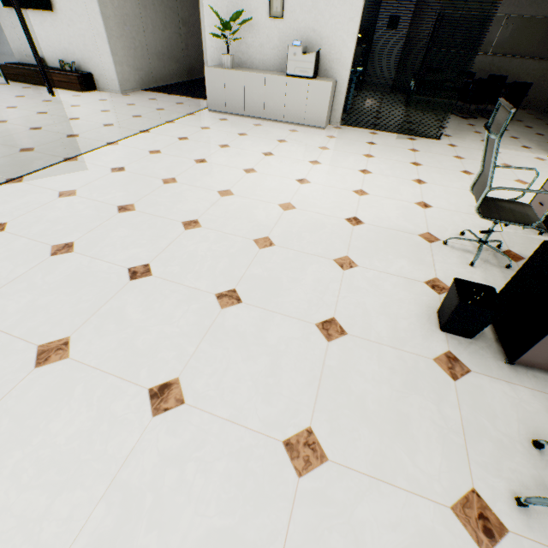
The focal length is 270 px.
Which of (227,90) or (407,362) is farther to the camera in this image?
(227,90)

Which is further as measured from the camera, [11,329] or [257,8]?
[257,8]

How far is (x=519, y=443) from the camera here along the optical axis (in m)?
1.37

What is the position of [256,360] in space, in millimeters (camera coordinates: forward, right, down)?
(1621, -104, 514)

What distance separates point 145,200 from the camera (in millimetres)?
2949

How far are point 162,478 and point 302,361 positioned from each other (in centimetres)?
87

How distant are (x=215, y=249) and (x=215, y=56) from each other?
558 centimetres

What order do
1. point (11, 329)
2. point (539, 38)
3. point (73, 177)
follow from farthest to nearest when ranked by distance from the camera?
point (539, 38)
point (73, 177)
point (11, 329)

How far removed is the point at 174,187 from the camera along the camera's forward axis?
3217 mm

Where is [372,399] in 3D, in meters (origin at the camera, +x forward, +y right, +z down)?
(1.49, 0.53, 0.68)

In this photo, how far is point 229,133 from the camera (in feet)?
16.3

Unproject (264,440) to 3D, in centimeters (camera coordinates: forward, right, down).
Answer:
(131, -5, 80)

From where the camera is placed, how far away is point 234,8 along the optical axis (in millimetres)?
5199

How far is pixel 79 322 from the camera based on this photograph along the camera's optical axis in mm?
1742

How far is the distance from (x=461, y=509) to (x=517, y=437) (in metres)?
0.53

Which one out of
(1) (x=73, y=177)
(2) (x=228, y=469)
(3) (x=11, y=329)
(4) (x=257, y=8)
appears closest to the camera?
(2) (x=228, y=469)

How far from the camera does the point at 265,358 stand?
5.37 feet

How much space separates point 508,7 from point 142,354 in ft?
42.0

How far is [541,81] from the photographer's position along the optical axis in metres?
8.63

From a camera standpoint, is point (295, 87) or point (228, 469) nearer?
point (228, 469)

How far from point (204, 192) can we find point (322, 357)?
2.38m

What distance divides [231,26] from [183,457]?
22.7 ft

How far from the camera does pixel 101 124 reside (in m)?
4.86
